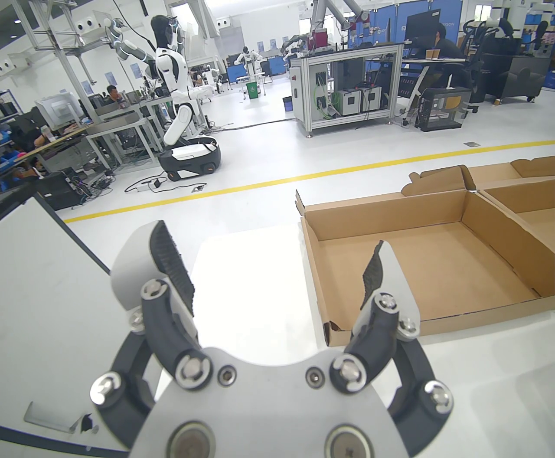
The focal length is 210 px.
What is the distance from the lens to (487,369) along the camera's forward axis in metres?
0.21

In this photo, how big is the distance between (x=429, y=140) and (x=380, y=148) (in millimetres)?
576

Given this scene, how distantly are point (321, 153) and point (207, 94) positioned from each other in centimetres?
137.3

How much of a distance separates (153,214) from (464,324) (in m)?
2.29

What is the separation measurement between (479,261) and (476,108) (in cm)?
386.1

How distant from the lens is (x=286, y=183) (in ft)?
6.59

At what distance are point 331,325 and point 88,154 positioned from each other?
176.47 inches

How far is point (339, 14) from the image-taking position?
263.2cm

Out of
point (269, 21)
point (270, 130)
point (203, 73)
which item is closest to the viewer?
point (270, 130)

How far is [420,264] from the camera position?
33.8cm

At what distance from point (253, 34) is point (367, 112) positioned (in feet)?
14.53

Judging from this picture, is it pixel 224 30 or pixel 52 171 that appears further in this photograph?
pixel 224 30

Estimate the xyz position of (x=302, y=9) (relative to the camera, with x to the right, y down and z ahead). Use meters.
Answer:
(0.744, -5.189, 4.474)

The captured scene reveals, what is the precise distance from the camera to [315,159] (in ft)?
7.58

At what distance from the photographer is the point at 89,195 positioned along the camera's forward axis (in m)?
2.73

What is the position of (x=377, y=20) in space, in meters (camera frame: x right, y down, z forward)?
(1.371, -2.722, 2.436)

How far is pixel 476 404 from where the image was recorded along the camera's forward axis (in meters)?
0.19

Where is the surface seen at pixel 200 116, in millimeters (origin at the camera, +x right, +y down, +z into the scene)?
(-1332, -2180, 3857)

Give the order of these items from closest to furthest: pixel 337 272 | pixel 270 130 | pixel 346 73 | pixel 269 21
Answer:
pixel 337 272, pixel 346 73, pixel 270 130, pixel 269 21

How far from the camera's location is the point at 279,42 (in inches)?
199.14

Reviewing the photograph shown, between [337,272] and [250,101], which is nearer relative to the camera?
[337,272]

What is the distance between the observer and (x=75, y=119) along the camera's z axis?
2932mm

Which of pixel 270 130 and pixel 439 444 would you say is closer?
pixel 439 444
